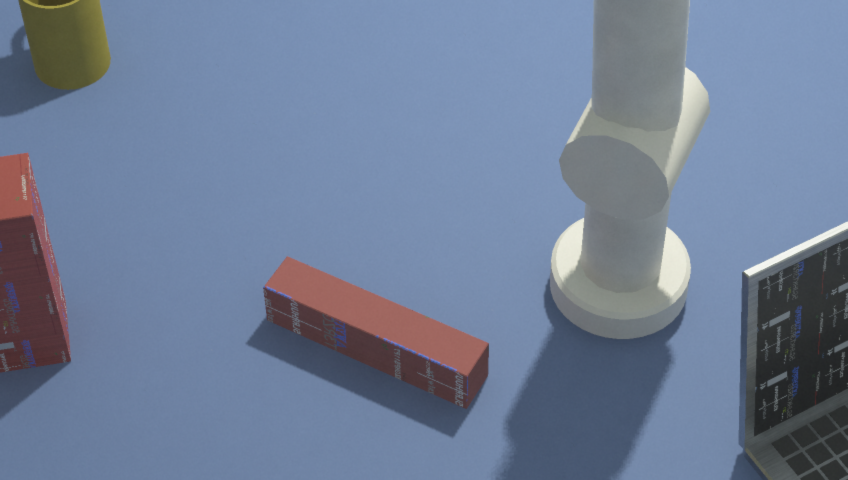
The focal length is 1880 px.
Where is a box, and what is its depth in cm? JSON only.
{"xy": [377, 332], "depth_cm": 152.4}
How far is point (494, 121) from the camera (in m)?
1.737
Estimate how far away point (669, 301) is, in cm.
155.9
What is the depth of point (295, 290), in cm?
155.3
